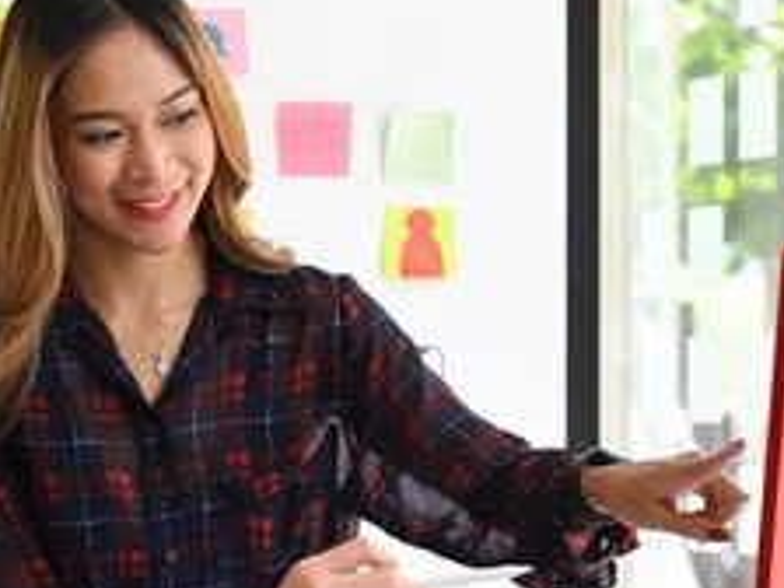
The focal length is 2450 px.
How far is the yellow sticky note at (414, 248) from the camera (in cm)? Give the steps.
Opposite edges: (418, 204), (418, 282)
True size ~ 11.0 cm
Size in the image = 282 - 204 = 78 px
Depth = focal length * true size / size in the image = 2450 * 11.0 / 78 = 345.5 cm
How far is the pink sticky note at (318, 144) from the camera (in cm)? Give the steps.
Opposite edges: (313, 100), (313, 179)
True size ~ 11.0 cm
Size in the image = 179 - 100 = 79 px
Depth = focal length * true size / size in the image = 2450 * 11.0 / 79 = 341.1 cm
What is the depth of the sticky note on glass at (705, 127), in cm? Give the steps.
Opposite edges: (705, 77), (705, 167)
True size ~ 13.1 cm
Size in the image = 167 - 77 = 90 px
Depth = focal length * true size / size in the image = 2450 * 13.1 / 90 = 356.6 cm
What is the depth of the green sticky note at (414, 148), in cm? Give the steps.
Opposite edges: (418, 109), (418, 185)
True size ~ 10.8 cm
Size in the image = 185 - 109 = 76 px
Depth = focal length * true size / size in the image = 2450 * 10.8 / 76 = 348.2 cm
